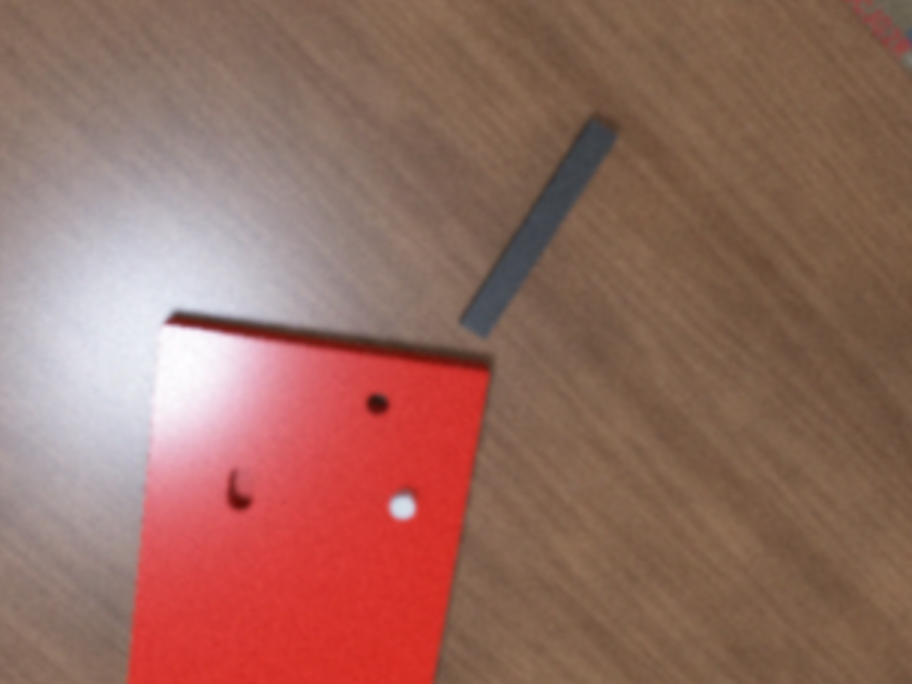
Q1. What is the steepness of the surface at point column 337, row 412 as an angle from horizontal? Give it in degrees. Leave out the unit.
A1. 0

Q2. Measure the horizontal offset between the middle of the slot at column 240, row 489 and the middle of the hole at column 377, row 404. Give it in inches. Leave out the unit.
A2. 3

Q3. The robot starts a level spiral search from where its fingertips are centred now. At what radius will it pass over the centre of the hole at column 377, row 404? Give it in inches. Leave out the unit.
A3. 3

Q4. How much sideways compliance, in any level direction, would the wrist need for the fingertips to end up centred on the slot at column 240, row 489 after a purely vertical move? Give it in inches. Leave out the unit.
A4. 6

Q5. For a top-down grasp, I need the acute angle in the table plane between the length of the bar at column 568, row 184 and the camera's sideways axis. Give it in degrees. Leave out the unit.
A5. 58

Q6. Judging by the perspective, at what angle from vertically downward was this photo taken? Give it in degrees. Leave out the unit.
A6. 18

